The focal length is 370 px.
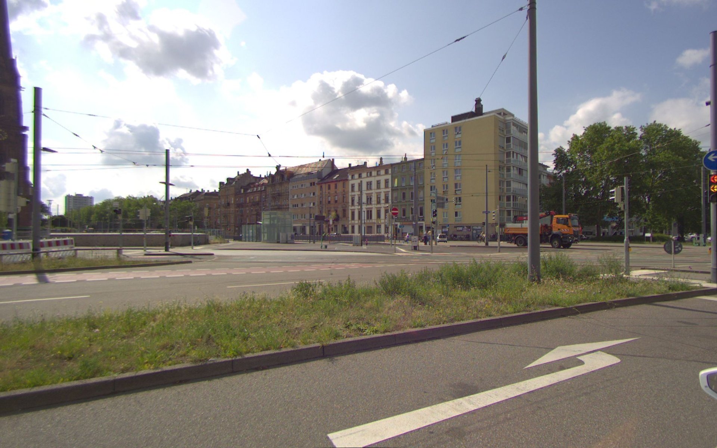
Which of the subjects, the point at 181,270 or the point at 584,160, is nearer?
the point at 181,270

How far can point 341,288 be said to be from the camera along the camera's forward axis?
7.46m

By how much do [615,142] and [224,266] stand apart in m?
63.5

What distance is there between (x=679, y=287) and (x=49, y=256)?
22.7m

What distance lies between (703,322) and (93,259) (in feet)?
62.9

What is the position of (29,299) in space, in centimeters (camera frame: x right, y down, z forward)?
(-694, 147, 769)

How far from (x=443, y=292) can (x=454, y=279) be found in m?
1.49

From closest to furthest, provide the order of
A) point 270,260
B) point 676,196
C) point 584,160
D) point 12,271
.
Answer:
point 12,271 < point 270,260 < point 676,196 < point 584,160

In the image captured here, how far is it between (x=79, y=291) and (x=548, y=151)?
249 ft

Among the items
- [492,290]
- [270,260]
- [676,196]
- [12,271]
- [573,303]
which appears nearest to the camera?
[573,303]

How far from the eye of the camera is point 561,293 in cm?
704

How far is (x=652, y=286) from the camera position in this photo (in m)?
8.37

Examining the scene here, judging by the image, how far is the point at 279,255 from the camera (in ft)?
71.3

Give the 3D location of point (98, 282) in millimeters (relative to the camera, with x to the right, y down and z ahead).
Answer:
(-7088, 1434, 9909)

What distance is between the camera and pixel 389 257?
20299 mm

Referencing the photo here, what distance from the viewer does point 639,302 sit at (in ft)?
24.4

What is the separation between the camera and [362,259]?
1883 centimetres

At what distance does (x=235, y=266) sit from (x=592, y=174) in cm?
6512

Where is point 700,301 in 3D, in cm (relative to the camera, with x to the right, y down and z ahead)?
(713, 151, 773)

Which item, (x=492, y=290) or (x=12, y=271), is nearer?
(x=492, y=290)

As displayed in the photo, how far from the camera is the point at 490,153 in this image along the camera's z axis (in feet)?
223

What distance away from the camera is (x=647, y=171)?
5993 centimetres
